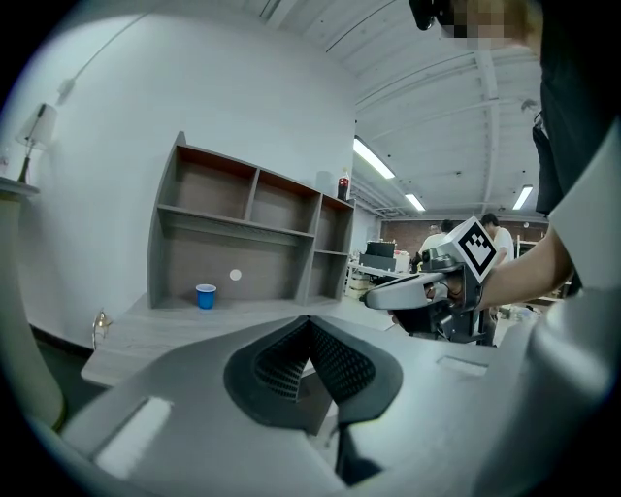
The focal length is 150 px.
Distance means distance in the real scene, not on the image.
Query: I want to know how far the spot at pixel (343, 156) is from the spot at pixel (385, 177). A rough figure will do. Spell it out.
Result: one hundred ninety-eight centimetres
Query: Estimate depth: the cup at (206, 297). A rough figure will do. Spell it out.
Result: forty-five centimetres
